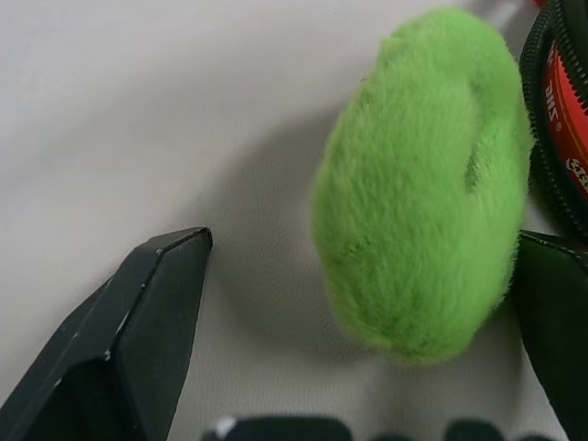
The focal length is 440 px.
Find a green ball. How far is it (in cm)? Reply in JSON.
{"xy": [421, 182], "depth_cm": 6.7}
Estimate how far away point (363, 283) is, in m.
0.069
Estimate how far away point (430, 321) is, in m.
0.069
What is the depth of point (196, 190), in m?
0.111
